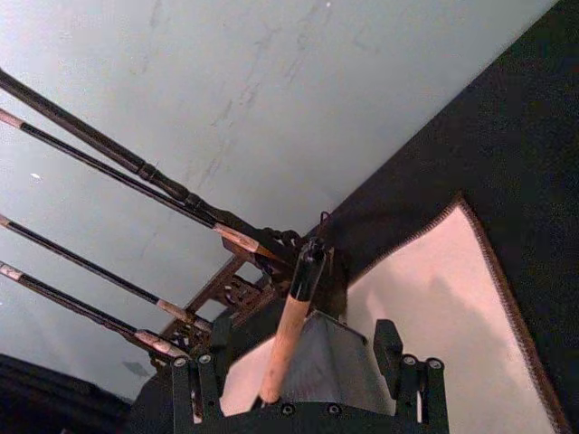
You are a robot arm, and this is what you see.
Find the distance between pixel (381, 350) and the camera. Measure in cm.

15.0

What's the depth to pixel (368, 152)? Measure in cm.

41.4

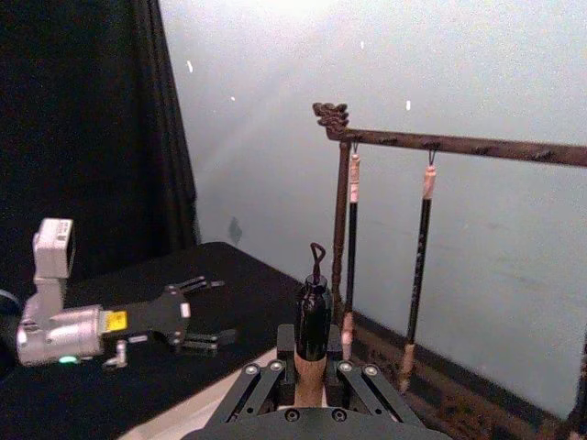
Find the distance between pixel (510, 277) and the camera. Measure in cm.

44.2

What's the depth to pixel (197, 123)? Measure in cm.

92.6

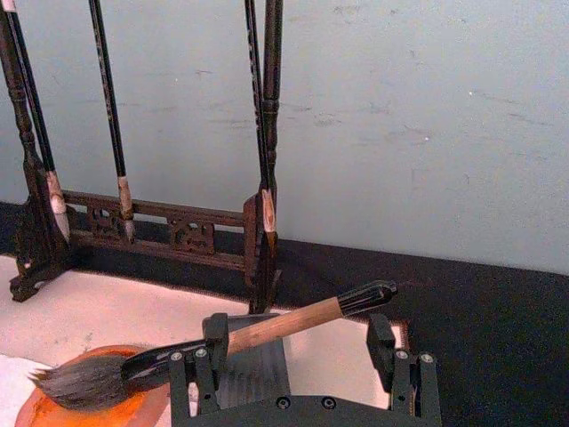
Find the distance between pixel (357, 54) and the camera. Measure in cm.

38.9

What's the depth to pixel (140, 131)? Measure in cm.

49.2

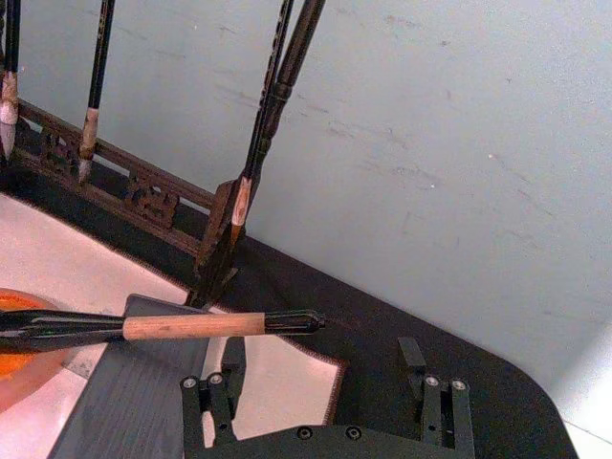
Find the distance between pixel (597, 113) and the camera. Measure in cm.

34.9

What's the depth to pixel (123, 154)? Measure in cm.

31.3

